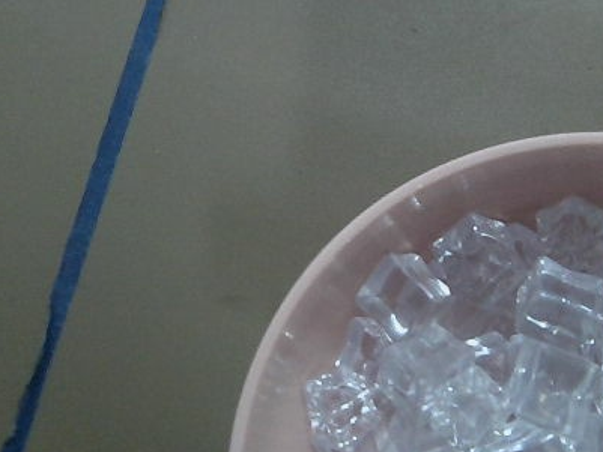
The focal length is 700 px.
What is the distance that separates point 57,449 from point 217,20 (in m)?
0.199

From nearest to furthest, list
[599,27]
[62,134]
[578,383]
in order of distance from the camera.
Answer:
[578,383], [599,27], [62,134]

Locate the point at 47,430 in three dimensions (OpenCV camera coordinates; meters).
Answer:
(-0.109, 0.088, 0.305)

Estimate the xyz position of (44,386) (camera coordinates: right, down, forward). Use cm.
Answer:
(-11.1, 6.9, 30.6)

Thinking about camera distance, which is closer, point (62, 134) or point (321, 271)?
point (321, 271)

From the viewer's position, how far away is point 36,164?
0.313 meters

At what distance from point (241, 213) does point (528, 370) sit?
0.444ft

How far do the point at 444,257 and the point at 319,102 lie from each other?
95 millimetres

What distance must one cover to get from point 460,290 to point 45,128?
0.196m

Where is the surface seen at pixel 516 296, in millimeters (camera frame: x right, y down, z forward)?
(73, 24, 235)

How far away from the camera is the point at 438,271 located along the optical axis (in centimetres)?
24.4

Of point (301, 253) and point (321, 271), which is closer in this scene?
point (321, 271)

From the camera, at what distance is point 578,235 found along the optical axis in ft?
0.772

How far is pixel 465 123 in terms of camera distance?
29.2cm

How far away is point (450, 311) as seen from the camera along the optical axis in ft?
0.784

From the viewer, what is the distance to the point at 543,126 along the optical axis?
0.288 meters

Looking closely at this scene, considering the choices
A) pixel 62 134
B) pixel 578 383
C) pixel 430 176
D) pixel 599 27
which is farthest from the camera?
pixel 62 134

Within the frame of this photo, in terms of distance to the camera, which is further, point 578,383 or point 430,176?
point 578,383

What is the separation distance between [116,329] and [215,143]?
9.1 centimetres

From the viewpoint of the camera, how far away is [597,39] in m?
0.287

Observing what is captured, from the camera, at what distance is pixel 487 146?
0.952 ft

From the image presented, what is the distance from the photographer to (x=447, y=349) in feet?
0.768

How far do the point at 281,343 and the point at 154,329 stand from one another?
0.117m
